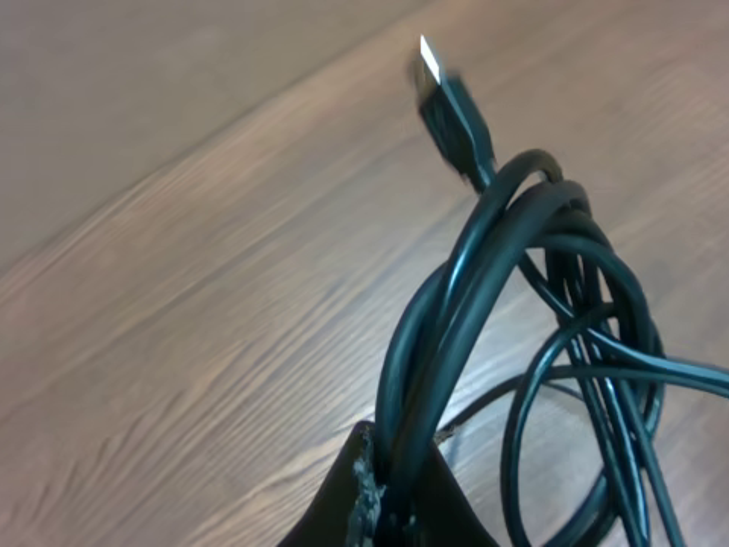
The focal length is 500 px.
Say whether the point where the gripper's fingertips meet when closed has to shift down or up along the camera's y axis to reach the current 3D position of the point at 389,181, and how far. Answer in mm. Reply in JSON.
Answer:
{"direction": "up", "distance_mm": 133}

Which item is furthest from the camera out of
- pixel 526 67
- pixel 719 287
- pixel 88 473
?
pixel 526 67

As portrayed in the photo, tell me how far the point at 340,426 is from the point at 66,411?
281 millimetres

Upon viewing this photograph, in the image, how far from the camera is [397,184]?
532mm

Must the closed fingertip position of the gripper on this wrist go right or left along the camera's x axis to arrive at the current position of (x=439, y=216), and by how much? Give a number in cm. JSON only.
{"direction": "right", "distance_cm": 7.2}

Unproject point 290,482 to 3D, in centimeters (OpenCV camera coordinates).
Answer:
(-6.4, 18.4, 43.7)

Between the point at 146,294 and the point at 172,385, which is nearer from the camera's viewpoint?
the point at 172,385

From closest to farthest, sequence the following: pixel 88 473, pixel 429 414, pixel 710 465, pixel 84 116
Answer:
pixel 429 414 < pixel 710 465 < pixel 88 473 < pixel 84 116

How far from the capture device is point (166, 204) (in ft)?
1.913

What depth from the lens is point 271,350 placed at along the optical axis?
19.24 inches

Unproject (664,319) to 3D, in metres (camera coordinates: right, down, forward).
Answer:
(0.269, 0.042, 0.421)

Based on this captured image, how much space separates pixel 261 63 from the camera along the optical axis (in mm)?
574

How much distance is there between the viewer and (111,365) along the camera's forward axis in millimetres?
518

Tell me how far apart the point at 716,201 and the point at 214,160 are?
539 mm

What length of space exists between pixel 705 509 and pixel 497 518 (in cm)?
16.2

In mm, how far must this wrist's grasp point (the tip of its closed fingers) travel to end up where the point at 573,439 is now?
366

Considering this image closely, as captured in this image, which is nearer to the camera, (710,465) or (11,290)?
(710,465)

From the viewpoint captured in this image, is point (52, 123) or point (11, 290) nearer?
point (52, 123)

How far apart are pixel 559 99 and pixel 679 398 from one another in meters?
0.332

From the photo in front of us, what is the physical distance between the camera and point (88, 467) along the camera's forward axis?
48.1 cm

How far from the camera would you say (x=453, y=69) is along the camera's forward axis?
0.577 metres

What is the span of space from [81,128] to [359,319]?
0.345m

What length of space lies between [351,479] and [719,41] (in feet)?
2.184

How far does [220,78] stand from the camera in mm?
561

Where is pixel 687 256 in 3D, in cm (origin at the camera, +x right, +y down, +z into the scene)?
(30.3, -1.6, 43.8)

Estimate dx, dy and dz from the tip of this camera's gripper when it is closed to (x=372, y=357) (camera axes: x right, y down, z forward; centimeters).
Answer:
(0.3, 4.5, 36.9)

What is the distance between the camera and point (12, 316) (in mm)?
565
